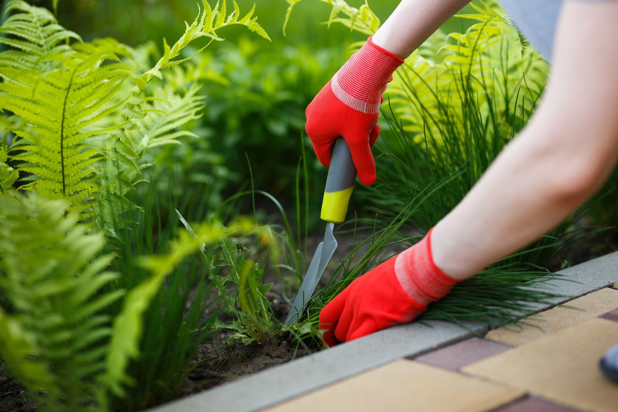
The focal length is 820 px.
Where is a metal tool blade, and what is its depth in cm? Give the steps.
Position in the image: (314, 274)
Endpoints: (288, 325), (333, 224)
Size in pixels = sqrt((333 - 288)^2 + (325 - 224)^2) = 111 px
Real size: about 15.0 cm
Depth = focal length * real size / size in pixels = 820 * 15.0 / 111 = 110.8 cm
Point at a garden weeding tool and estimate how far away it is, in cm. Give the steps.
Position in the image: (332, 217)
Endpoints: (289, 325), (347, 143)
Size in pixels = sqrt((347 - 289)^2 + (325 - 143)^2) = 191 px
Real size: about 25.9 cm
Depth = focal length * real size / size in pixels = 820 * 25.9 / 191 = 111.2 cm
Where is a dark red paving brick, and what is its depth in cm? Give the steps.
Position in the image: (462, 353)
Endpoints: (414, 359), (509, 346)
Size in pixels = sqrt((509 - 414)^2 + (359 - 346)^2) = 96 px
Real size: about 11.0 cm
Depth = focal length * real size / size in pixels = 820 * 11.0 / 96 = 94.0 cm
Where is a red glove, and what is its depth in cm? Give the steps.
Position in the image: (352, 107)
Endpoints: (327, 165), (370, 38)
Size in pixels = sqrt((370 - 327)^2 + (165 - 38)^2) = 134 px
Real size: about 18.3 cm
Depth = focal length * real size / size in pixels = 820 * 18.3 / 134 = 112.0 cm
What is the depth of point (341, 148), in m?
1.135
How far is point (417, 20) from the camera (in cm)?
107.5
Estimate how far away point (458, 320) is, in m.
1.015
